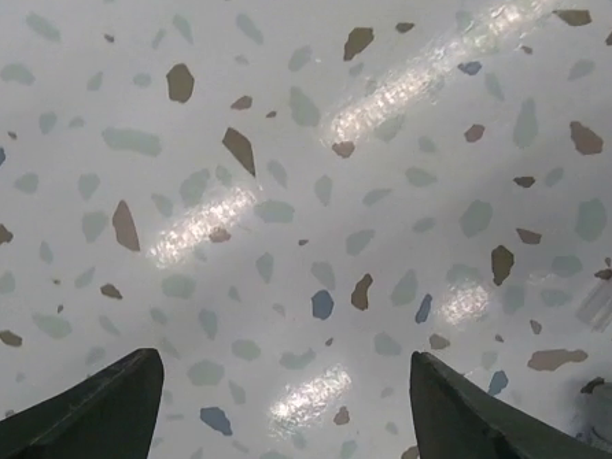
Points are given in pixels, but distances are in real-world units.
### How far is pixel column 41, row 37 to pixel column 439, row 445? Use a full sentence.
Pixel column 41, row 37 and pixel column 439, row 445 are 27.5 centimeters apart.

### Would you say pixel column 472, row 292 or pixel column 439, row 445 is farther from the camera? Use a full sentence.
Between pixel column 439, row 445 and pixel column 472, row 292, the one that lies farther from the camera is pixel column 472, row 292.

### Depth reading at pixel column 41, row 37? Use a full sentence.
Judging by eye, pixel column 41, row 37 is 28.0 centimeters from the camera.

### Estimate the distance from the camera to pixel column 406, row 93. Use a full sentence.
The range from the camera to pixel column 406, row 93 is 27.2 centimeters.

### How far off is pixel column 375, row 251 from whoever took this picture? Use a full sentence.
Seen from the camera, pixel column 375, row 251 lies at a depth of 27.9 centimeters.

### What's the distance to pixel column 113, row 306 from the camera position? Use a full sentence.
Judging by eye, pixel column 113, row 306 is 29.0 centimeters from the camera.

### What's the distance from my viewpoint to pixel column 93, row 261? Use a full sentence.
The z-distance from the camera to pixel column 93, row 261 is 28.9 centimeters.

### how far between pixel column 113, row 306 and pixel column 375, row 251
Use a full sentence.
The distance separating pixel column 113, row 306 and pixel column 375, row 251 is roughly 14.5 centimeters.

